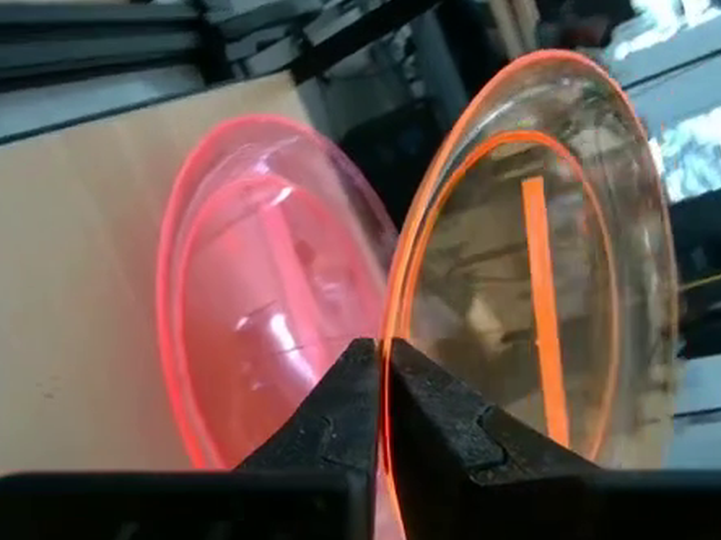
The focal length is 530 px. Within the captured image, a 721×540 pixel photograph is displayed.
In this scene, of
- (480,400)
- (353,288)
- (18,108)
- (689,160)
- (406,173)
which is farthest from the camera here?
(689,160)

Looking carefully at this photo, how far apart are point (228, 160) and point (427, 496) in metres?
0.147

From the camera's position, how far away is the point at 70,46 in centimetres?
17.3

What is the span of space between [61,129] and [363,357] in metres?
0.101

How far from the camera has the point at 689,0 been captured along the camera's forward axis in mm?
2876

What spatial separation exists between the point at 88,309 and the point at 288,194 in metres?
0.105

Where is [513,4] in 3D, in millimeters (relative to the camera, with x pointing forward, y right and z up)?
(2355, 667, 1170)

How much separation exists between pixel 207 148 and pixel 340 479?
0.161 metres

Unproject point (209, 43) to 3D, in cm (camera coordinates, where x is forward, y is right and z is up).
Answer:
(24.6, -7.2, 10.8)

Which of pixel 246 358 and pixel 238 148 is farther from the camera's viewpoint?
pixel 238 148

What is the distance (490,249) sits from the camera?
130mm

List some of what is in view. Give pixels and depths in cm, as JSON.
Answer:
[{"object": "neon pink plate", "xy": [257, 300], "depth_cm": 18.3}]

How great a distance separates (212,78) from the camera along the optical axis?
25.3 cm

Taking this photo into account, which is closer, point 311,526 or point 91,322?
point 311,526

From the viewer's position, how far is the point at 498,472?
0.183ft

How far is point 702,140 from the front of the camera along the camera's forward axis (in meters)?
3.223

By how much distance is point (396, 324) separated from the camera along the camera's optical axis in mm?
109

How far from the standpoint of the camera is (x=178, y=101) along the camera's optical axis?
172mm
